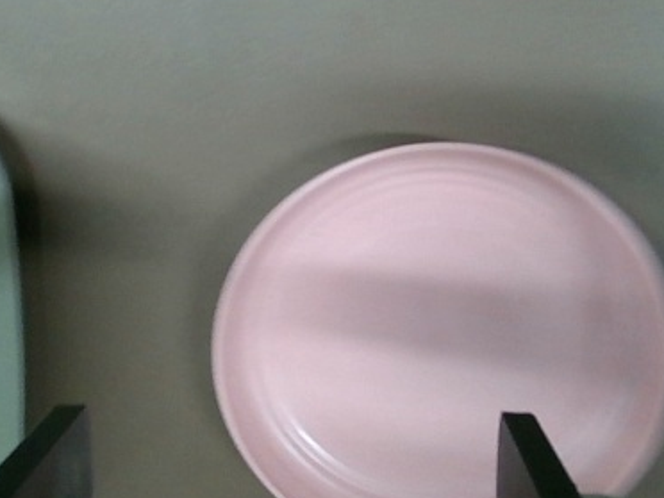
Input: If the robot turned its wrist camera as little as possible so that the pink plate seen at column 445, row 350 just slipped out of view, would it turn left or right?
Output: left
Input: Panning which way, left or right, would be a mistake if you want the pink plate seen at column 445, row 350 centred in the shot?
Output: left
